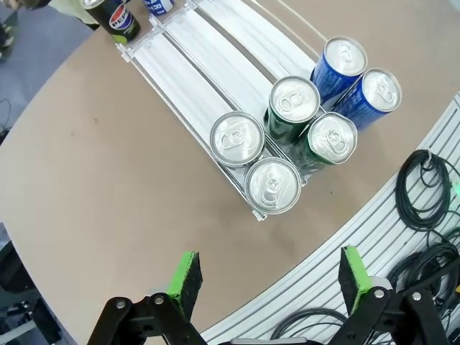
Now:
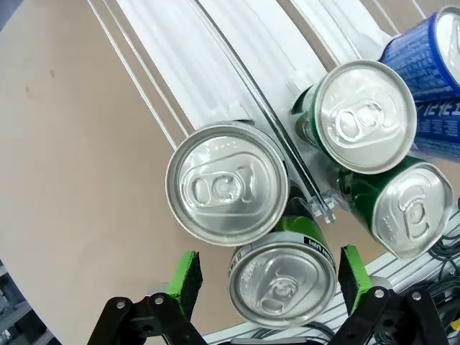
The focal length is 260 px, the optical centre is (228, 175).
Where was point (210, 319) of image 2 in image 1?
[231, 293]
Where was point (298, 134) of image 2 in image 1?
[271, 135]
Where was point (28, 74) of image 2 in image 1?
[69, 119]
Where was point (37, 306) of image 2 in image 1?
[69, 325]
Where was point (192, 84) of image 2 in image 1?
[201, 115]
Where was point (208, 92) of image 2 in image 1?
[212, 119]
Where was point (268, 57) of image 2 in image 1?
[246, 93]
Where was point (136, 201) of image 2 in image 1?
[167, 202]
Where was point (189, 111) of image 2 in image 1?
[201, 133]
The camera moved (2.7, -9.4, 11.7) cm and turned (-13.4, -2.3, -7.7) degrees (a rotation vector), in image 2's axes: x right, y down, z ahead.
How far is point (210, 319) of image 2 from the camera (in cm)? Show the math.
In image 1: (231, 293)
Lens distortion: too large to triangulate
Depth by eye ≈ 30.4 cm
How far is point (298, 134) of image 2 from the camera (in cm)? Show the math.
In image 1: (271, 135)
Lens distortion: small
With the camera's turn undone = (271, 135) rotated by (13.4, 2.3, 7.7) degrees = (295, 76)
Parallax in y = 76 − 134 = -58 px
Pixels from centre = 76 − 175 = -99 px
Depth = (focal length × move down − pixels from centre × move ahead) / parallax = (260 × (-9.4) − (-99) × 11.7) / (-58) = (-2444 − (-1158.3)) / (-58) = -1285.7 / (-58) = 22.2 cm
